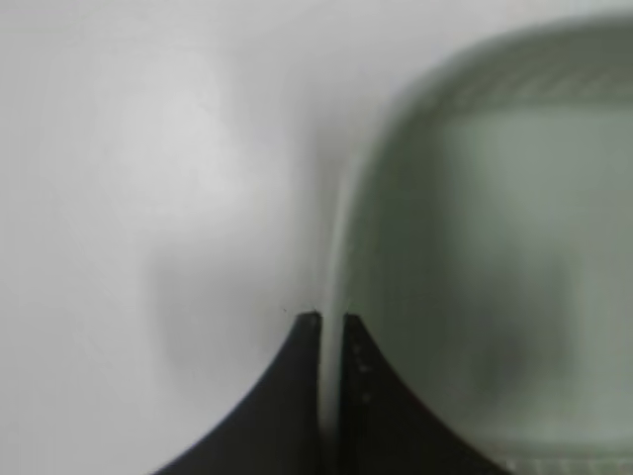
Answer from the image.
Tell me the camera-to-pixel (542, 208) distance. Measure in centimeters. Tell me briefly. The depth is 15.2 centimetres.
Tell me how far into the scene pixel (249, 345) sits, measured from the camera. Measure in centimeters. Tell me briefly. I'd say 17.4 centimetres.
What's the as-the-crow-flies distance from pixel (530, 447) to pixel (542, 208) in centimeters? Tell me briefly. Somewhere around 7.9 centimetres.
